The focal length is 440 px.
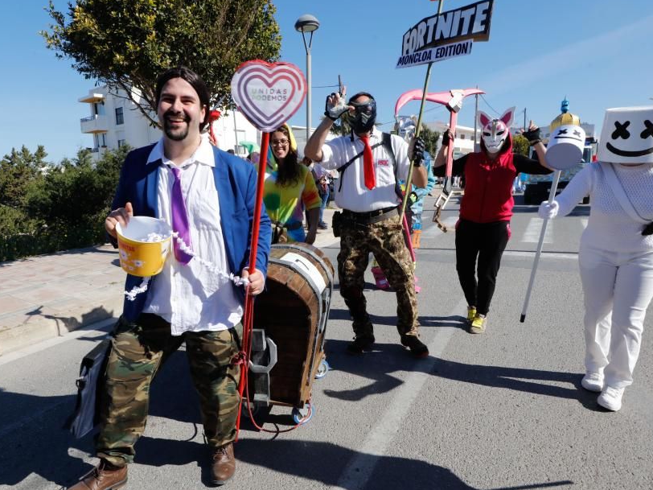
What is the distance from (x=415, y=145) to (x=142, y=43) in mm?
4854

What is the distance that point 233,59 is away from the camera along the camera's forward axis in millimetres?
6932

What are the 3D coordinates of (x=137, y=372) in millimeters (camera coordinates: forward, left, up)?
(2053, 903, -610)

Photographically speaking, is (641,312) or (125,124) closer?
(641,312)

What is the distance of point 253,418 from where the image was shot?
2.68 m

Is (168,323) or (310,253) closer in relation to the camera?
(168,323)

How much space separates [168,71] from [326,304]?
1.65 meters

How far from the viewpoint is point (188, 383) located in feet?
10.7

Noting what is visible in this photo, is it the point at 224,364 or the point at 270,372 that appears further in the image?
the point at 270,372

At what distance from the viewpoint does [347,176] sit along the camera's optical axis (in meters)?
3.42

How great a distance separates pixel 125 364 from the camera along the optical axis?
2.02 meters

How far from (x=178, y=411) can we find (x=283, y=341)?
0.99m

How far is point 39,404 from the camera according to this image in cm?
296

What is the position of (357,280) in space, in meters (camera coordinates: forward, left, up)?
(3.57, -0.25, -0.29)

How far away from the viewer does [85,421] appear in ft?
6.79

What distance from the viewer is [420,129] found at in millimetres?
3354

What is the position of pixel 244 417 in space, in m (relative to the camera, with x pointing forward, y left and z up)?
(2.84, 0.54, -1.13)

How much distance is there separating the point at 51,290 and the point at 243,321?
4138mm

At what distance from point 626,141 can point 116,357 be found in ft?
10.2

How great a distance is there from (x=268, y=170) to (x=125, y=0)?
4.36 m

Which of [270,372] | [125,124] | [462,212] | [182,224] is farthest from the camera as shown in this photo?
[125,124]

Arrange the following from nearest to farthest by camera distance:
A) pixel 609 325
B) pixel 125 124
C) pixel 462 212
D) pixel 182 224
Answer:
pixel 182 224 → pixel 609 325 → pixel 462 212 → pixel 125 124

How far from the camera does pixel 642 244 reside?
276cm
